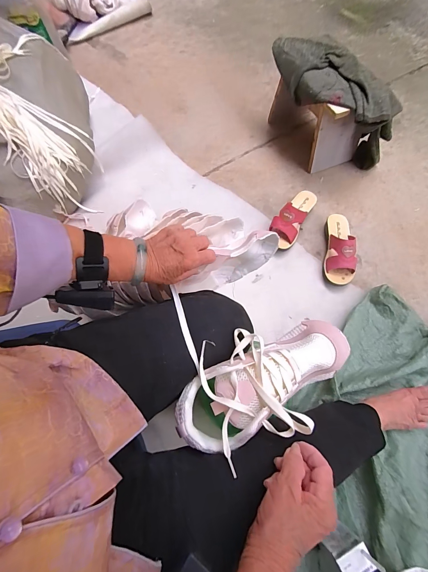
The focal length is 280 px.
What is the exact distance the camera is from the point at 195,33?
1.298m

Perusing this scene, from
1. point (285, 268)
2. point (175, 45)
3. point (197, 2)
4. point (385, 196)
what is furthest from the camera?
point (197, 2)

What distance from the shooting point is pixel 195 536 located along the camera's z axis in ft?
0.943

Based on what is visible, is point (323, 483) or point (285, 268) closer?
point (323, 483)

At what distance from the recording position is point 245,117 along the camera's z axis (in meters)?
1.079

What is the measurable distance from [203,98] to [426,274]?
40.32 inches

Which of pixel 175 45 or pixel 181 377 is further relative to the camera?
pixel 175 45

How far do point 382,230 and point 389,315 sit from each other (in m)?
0.291

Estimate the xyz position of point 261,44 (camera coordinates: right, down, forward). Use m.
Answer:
(0.213, -1.082, 1.257)

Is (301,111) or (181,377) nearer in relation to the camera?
(181,377)

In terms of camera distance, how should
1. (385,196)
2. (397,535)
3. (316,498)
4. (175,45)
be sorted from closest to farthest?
(316,498)
(397,535)
(385,196)
(175,45)

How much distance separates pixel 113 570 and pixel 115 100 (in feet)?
4.508

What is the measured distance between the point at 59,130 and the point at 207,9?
1.155 m

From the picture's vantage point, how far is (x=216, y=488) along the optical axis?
0.326m

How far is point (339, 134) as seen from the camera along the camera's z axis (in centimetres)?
87.0

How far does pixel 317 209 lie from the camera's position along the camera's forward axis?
0.888 meters

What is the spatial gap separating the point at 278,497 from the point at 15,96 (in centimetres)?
106.5

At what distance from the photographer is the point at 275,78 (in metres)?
1.169

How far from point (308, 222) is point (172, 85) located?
0.843 m

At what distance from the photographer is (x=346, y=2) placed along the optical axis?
1362mm

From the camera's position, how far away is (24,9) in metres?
1.010

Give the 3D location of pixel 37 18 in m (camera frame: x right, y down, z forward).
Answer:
(-0.639, -0.965, 1.014)

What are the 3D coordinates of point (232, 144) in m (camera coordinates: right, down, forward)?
(0.067, -0.511, 1.014)
